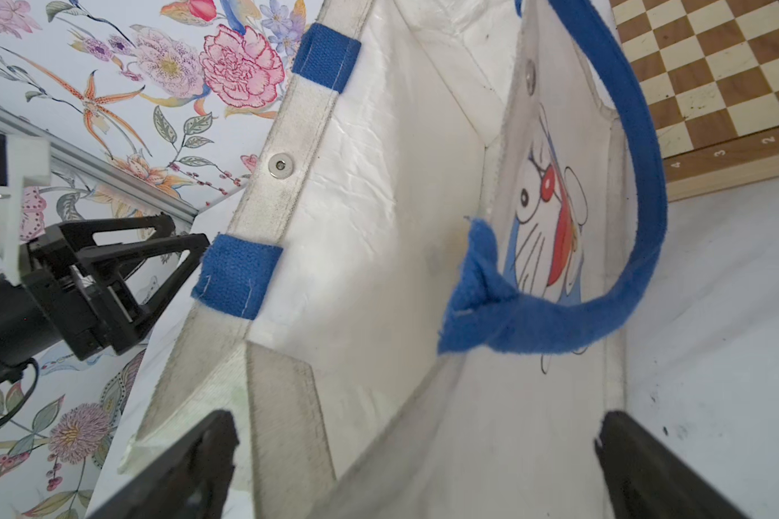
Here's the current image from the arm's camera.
[INFO] tool tip to the chequered board at pixel <731, 75> (cm): 33
[INFO] lateral gap to the wooden chessboard at pixel <769, 98> (cm; count left as positive): -24
[INFO] the blue strap at pixel <328, 51> lateral offset from jaws (cm; count left as positive): +6
